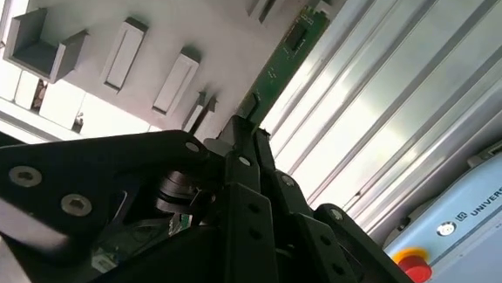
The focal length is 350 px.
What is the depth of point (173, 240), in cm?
7.9
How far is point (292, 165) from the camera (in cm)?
34.2
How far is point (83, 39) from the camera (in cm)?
27.0
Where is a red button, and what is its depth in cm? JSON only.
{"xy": [413, 265], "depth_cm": 32.9}
